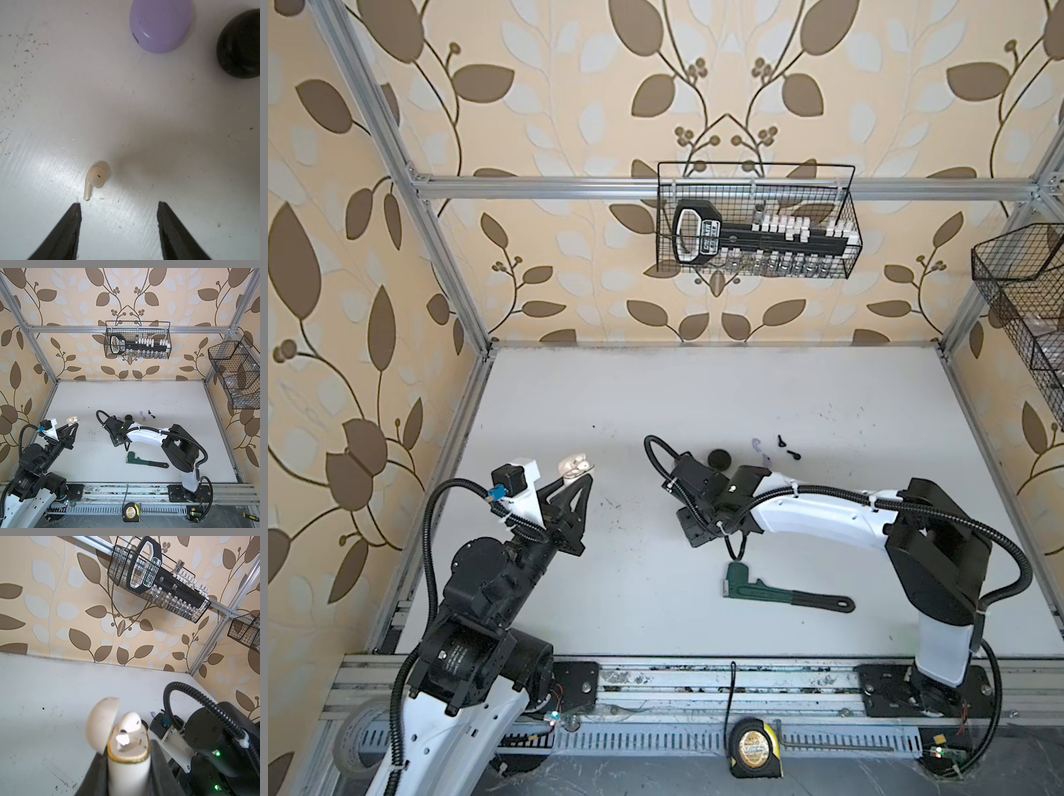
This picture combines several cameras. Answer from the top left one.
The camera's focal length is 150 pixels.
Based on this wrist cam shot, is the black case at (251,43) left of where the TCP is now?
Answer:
nope
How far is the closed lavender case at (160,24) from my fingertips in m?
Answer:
0.128m
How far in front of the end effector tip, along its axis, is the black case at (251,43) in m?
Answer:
0.067m
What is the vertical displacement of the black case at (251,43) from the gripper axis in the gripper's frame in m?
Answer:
up by 0.091m
